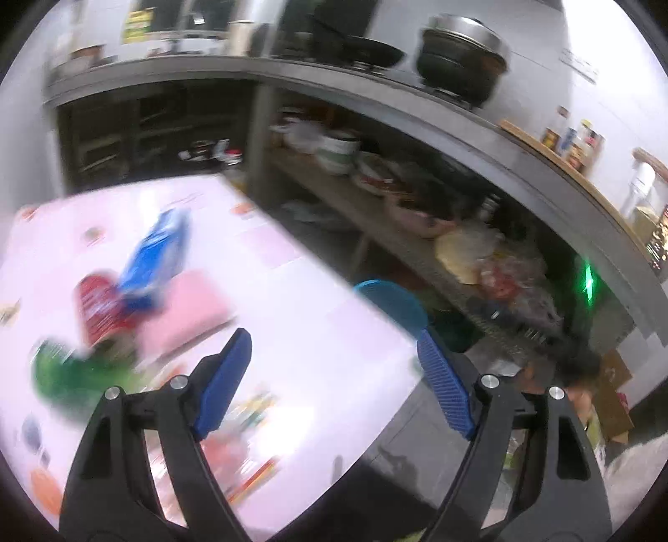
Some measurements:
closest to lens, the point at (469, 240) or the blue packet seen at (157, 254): blue packet seen at (157, 254)
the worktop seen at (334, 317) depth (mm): 331
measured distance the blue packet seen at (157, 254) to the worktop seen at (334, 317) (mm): 235
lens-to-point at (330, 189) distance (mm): 878
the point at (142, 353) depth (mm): 211
